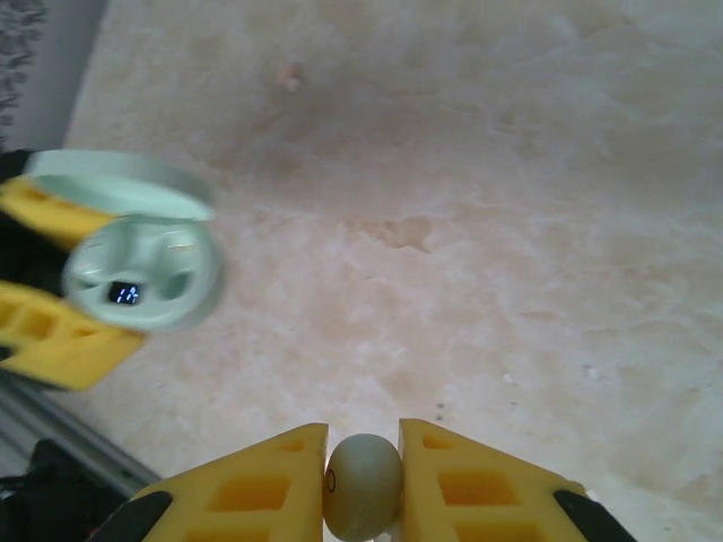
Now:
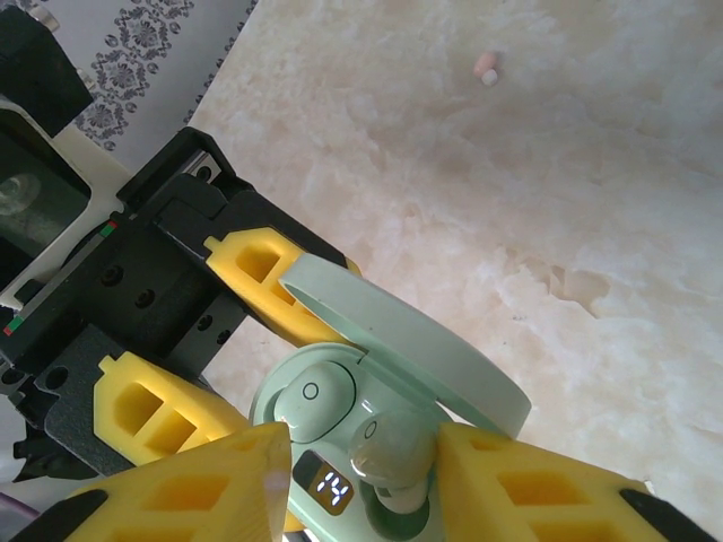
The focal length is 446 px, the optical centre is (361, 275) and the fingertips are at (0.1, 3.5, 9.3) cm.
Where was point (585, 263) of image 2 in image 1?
[407, 211]
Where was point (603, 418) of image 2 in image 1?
[458, 335]
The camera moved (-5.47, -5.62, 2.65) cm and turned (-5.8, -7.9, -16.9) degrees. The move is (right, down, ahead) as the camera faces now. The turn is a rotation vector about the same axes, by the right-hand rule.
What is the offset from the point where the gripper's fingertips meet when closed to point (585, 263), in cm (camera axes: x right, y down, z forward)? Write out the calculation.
Match in image 1: (407, 211)
Lens distortion: small
Corrected for the turn = (407, 211) rotated by (5.8, 7.9, 16.9) degrees = (495, 189)
Parallax in x = 495 - 585 = -90 px
Pixels from centre = 495 - 361 = 134 px
Depth = (focal length * move right - pixels from centre * move ahead) / parallax = (446 * (-5.47) - 134 * 2.65) / (-90) = (-2439.62 - 355.1) / (-90) = -2794.72 / (-90) = 31.1 cm
Right of the camera ~ 15.8 cm
Down from the camera ~ -0.9 cm
Offset = (right, down, depth) - fingertips = (15.8, -0.9, 31.1) - (0.1, 3.5, 9.3) = (15.7, -4.4, 21.8) cm
If I closed now, would that point be between the fingertips? no
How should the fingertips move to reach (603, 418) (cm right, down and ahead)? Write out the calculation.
Match in image 1: (458, 335)
Lens distortion: small
Corrected for the turn = (458, 335) rotated by (5.8, 7.9, 16.9) degrees = (506, 327)
Parallax in x = 506 - 603 = -97 px
Pixels from centre = 506 - 361 = 145 px
Depth = (focal length * move right - pixels from centre * move ahead) / parallax = (446 * (-5.47) - 145 * 2.65) / (-97) = (-2439.62 - 384.25) / (-97) = -2823.87 / (-97) = 29.1 cm
Right of the camera ~ 16.0 cm
Down from the camera ~ 9.4 cm
Offset = (right, down, depth) - fingertips = (16.0, 9.4, 29.1) - (0.1, 3.5, 9.3) = (15.9, 5.9, 19.8) cm
If I closed now, would that point be between the fingertips? no
